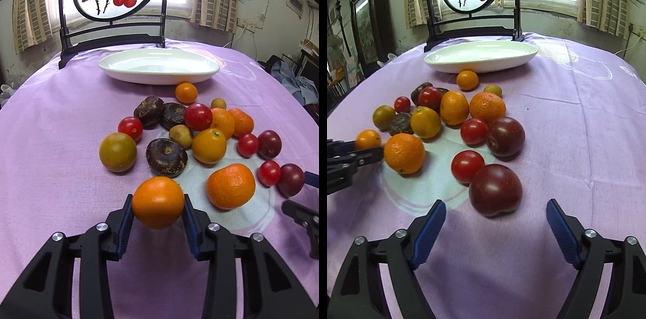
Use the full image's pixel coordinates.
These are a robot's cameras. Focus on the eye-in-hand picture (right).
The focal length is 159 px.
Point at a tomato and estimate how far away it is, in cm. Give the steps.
Location: (467, 166)
Opposite edges: (455, 178), (476, 152)
Apparent span = √((476 − 455)² + (178 − 152)²) = 33 px
Actual span ≈ 2.9 cm
Depth = focal length × actual span ÷ apparent span = 159 × 2.9 ÷ 33 = 14.0 cm
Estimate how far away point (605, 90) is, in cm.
23.9
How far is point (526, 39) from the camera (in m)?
0.453
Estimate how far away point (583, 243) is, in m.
0.066
